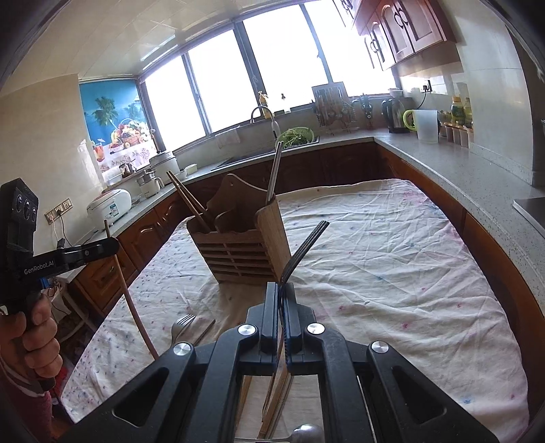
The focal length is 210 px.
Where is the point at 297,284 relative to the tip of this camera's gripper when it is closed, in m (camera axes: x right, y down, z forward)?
(0.032, 0.047, 0.210)

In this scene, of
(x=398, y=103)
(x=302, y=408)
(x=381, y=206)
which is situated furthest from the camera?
(x=398, y=103)

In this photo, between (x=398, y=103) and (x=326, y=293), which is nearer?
(x=326, y=293)

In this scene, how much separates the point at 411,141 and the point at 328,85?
2.895 feet

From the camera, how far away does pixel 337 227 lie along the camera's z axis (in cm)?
44.5

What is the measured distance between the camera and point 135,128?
1706mm

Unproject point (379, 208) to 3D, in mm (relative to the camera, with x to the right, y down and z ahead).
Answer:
(246, -60, 460)

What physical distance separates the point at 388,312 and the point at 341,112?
1538 millimetres

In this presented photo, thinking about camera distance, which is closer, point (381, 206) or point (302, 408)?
point (302, 408)

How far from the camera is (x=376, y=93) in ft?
4.69

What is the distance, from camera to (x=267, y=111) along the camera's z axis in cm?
158.4

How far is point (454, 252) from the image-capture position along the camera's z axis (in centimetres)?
26.4

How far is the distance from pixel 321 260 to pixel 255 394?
0.25 metres

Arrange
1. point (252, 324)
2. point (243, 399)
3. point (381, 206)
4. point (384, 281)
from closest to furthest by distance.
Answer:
point (252, 324) → point (243, 399) → point (384, 281) → point (381, 206)

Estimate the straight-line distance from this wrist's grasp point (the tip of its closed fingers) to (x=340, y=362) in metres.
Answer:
0.07

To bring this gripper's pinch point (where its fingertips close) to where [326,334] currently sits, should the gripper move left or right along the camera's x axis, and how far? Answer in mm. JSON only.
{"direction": "right", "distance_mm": 18}

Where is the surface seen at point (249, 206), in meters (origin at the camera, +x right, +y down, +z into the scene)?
(-0.045, -0.044, 0.341)

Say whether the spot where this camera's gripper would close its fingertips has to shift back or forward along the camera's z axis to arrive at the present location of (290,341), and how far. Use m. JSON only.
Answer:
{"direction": "back", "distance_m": 0.053}

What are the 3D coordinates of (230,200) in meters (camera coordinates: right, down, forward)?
(-0.081, -0.057, 0.352)

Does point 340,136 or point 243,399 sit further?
point 340,136

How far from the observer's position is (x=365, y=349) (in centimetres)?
6.9

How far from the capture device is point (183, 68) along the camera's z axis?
1586mm

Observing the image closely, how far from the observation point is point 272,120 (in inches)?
60.38

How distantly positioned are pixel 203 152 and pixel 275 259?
1.96m

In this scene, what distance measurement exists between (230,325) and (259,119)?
1776 millimetres

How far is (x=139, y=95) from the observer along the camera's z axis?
1.68 meters

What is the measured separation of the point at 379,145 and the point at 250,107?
1.37 m
